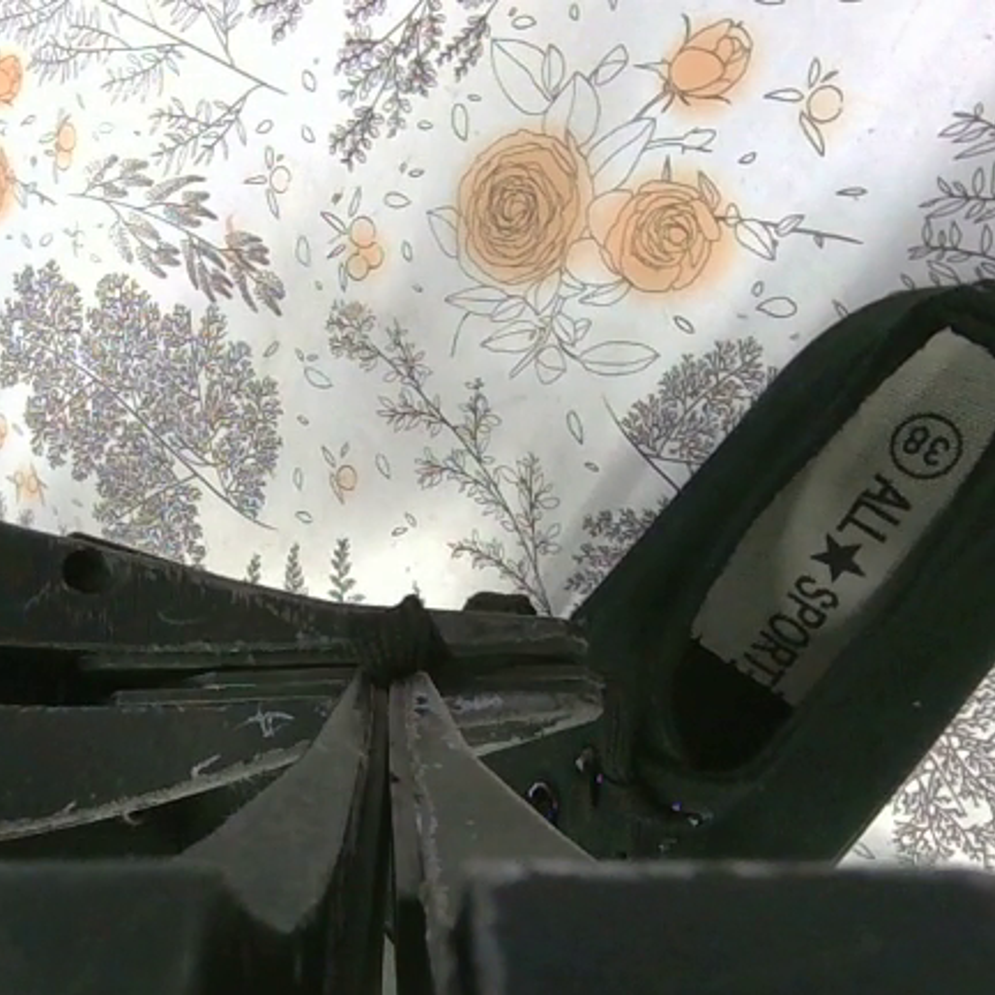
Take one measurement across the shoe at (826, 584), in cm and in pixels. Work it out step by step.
Actual size: about 6.6 cm
Opposite edges: (694, 477), (966, 697)
Size in pixels = sqrt((966 - 694)^2 + (697 - 477)^2) = 350 px
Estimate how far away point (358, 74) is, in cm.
28.6
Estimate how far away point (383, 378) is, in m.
0.293
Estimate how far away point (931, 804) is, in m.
0.222
